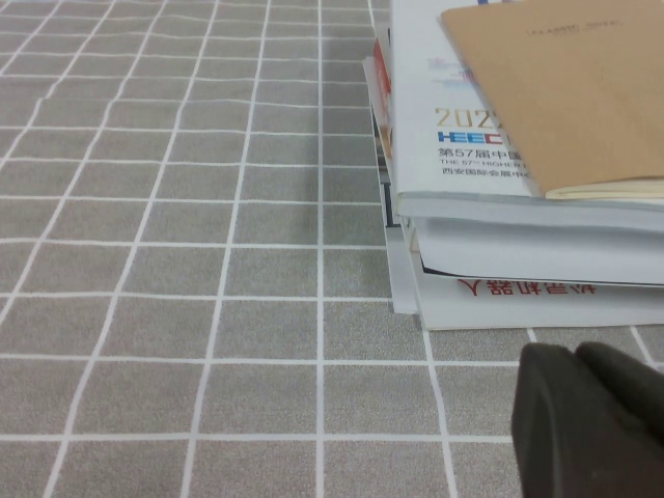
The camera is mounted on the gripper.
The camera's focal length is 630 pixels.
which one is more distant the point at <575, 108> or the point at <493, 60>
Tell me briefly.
The point at <493, 60> is the more distant one.
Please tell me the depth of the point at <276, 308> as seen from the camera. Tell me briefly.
30.0 centimetres from the camera.
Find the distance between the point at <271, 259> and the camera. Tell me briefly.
The depth is 32.7 centimetres.
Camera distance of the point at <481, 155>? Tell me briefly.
Its depth is about 27.9 centimetres.
